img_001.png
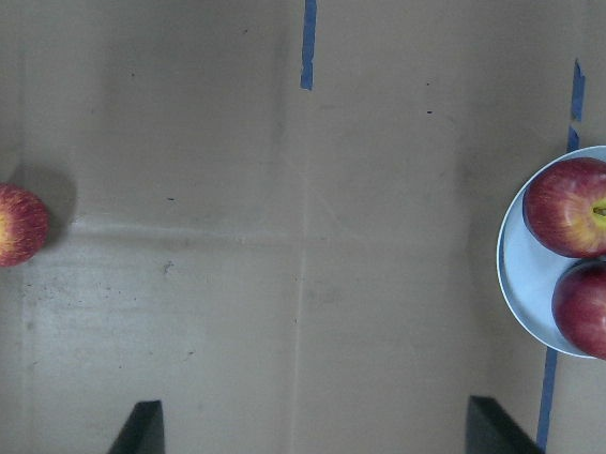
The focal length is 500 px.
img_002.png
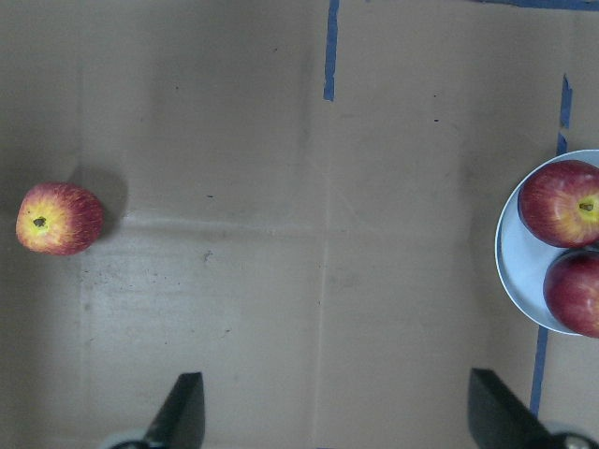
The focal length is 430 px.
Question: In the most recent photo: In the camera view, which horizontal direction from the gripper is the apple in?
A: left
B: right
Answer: A

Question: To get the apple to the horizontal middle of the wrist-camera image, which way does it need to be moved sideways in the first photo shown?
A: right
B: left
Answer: A

